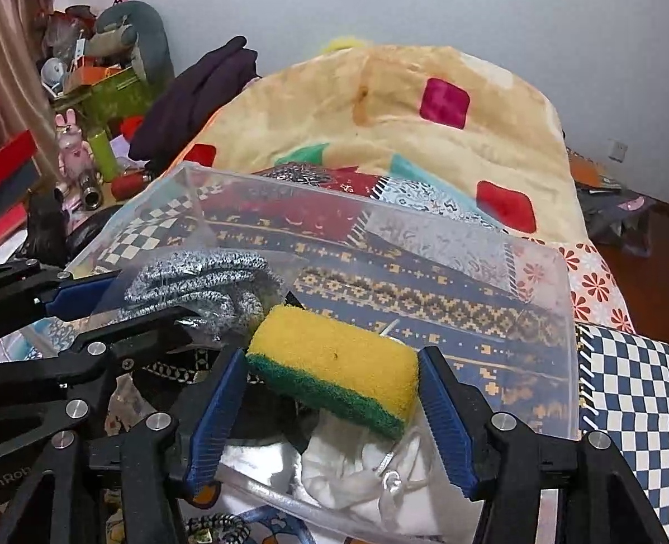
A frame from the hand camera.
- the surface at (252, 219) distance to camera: 27.6cm
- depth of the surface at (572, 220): 43.3cm
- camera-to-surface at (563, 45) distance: 92.2cm
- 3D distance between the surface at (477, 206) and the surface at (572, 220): 17.4cm
